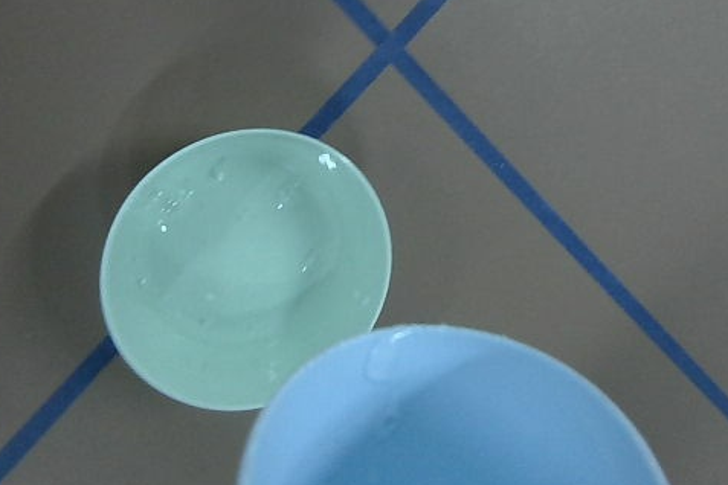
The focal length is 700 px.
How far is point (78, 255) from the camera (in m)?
0.314
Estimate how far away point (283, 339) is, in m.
0.333
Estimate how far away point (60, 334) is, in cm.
31.7
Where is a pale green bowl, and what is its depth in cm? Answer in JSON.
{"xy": [248, 253], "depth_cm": 33.3}
